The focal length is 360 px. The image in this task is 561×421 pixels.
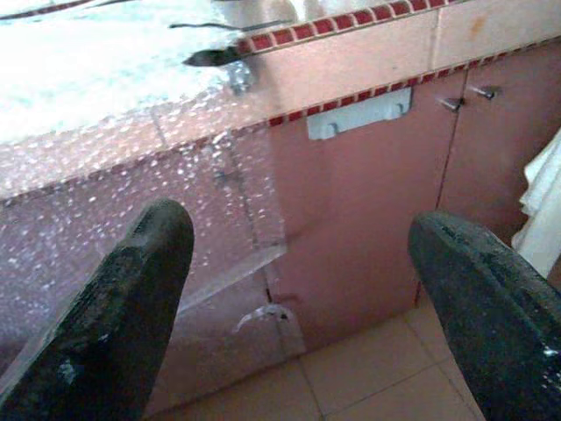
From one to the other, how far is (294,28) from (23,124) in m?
0.237

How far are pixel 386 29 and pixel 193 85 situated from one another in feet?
0.632

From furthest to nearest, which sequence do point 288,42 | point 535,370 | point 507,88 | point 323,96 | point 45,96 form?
point 507,88 → point 323,96 → point 288,42 → point 45,96 → point 535,370

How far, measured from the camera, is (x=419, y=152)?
1.778ft

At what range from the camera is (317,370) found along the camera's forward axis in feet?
2.787

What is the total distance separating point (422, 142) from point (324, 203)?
0.562 feet

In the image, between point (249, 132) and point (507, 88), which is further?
point (507, 88)

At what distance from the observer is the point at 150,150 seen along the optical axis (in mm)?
317

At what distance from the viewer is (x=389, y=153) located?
1.709 feet

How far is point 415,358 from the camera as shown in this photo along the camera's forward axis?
0.852m

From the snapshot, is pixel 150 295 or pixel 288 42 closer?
pixel 150 295

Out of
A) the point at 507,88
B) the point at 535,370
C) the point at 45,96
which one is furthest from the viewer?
the point at 507,88

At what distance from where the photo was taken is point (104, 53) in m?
0.292

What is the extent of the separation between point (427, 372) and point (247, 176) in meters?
0.730

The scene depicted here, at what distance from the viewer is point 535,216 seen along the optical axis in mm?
633

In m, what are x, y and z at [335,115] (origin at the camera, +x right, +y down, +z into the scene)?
(0.065, -0.118, 0.442)

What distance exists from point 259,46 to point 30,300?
379mm

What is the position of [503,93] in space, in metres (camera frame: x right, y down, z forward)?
(0.324, -0.171, 0.518)

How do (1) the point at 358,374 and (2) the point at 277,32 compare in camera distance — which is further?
(1) the point at 358,374

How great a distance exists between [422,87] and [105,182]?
400 mm

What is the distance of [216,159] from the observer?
0.343 meters

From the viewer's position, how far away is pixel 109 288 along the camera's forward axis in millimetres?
64

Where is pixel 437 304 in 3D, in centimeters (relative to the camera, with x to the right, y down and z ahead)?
(3.8, 2.3, 8.8)
